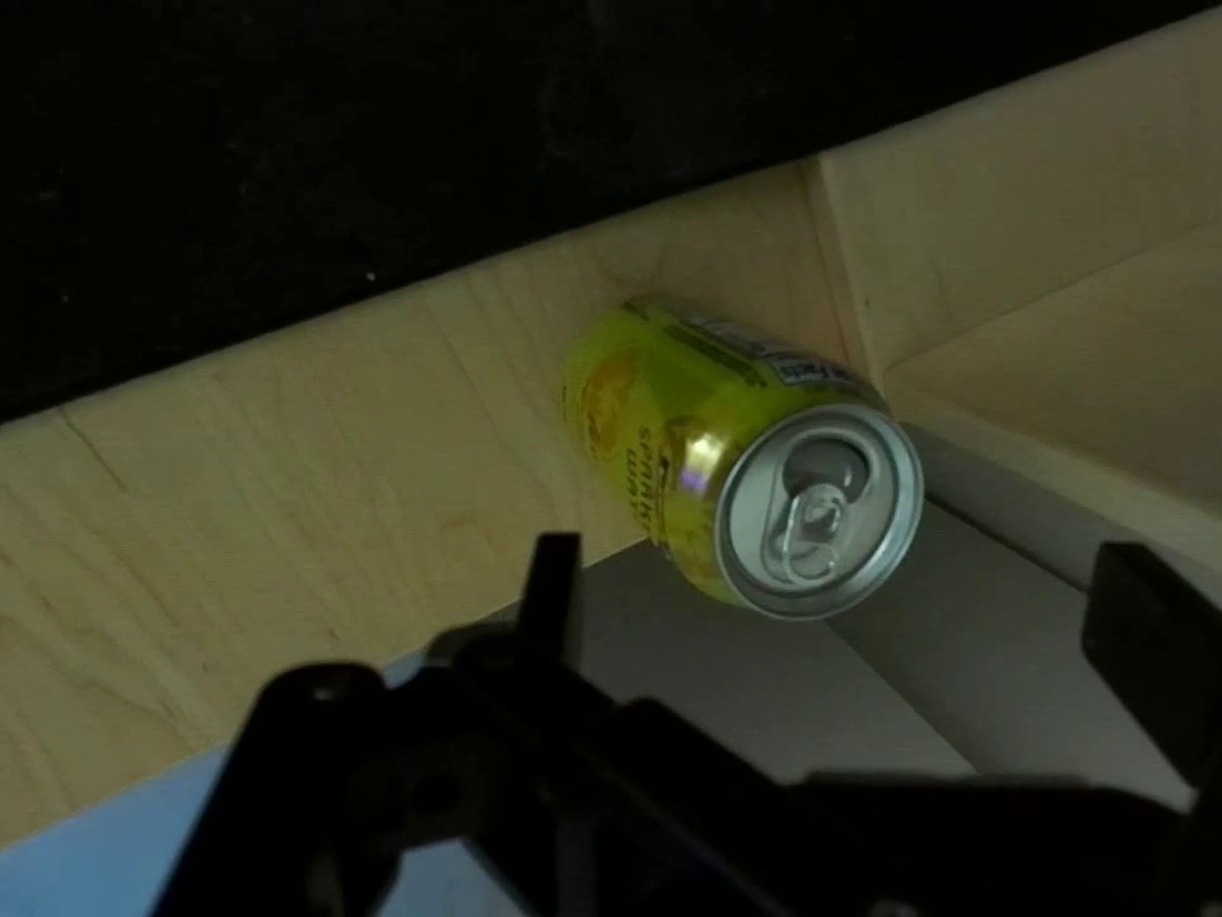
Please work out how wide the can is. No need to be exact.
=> roughly 0.06 m
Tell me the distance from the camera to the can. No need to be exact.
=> roughly 0.21 m
